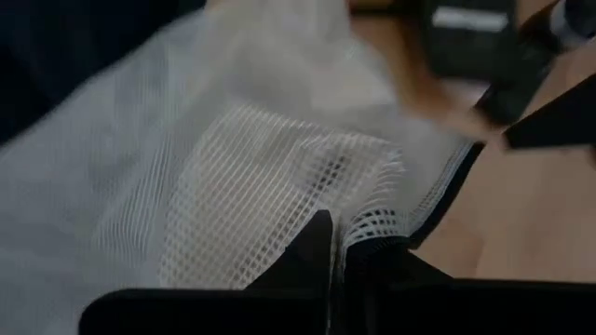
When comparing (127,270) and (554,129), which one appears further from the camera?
(127,270)

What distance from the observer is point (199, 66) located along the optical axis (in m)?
0.25

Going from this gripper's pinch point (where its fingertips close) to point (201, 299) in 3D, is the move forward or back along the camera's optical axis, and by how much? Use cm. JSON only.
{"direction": "back", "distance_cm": 7.6}

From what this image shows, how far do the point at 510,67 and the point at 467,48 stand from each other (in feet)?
0.18

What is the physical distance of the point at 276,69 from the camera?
0.829 feet

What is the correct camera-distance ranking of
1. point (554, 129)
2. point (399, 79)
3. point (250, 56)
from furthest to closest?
point (399, 79) > point (250, 56) > point (554, 129)

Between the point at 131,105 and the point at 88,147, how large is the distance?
0.04 metres

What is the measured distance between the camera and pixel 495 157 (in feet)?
1.05

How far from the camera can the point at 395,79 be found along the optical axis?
1.011ft

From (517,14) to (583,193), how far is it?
0.731ft

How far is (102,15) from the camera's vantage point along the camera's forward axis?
9.71 inches

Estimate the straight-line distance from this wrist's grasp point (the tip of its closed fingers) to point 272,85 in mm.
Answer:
167

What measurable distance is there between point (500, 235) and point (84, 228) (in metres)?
0.36

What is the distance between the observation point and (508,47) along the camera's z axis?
13.27 inches

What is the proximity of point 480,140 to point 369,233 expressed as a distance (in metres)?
0.30

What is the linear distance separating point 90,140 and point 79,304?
0.11 meters

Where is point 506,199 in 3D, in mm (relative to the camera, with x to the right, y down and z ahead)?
(215, 31, 312)

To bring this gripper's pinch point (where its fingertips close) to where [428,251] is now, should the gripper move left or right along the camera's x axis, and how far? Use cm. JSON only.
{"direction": "right", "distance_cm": 10.7}

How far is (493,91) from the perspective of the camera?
1.064 ft

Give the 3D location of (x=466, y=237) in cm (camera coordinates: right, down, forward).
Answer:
(16.0, 6.5, 28.8)

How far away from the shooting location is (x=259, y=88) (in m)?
0.24

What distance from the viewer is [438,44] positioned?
31.7cm

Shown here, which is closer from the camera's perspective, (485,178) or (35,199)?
(35,199)

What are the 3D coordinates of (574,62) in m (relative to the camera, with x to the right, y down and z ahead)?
(0.358, -0.140, 0.390)

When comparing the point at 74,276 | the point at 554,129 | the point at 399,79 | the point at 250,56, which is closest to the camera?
the point at 554,129

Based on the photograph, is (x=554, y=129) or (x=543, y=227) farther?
(x=543, y=227)

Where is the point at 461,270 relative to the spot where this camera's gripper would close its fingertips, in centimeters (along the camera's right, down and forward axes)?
(14.0, 7.4, 16.9)
